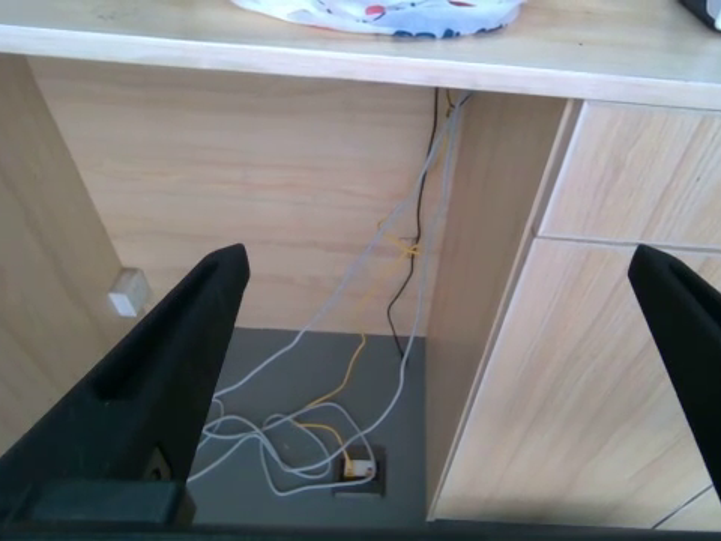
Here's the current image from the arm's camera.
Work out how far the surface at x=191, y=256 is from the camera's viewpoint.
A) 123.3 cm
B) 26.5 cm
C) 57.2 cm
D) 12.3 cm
A
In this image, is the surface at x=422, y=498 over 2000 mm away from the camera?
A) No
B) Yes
A
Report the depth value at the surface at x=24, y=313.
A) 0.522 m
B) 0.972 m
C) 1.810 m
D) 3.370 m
B
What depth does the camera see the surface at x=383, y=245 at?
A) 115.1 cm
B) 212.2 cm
A
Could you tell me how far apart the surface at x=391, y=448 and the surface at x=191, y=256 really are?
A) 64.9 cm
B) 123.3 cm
A
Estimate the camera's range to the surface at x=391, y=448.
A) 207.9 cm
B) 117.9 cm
B
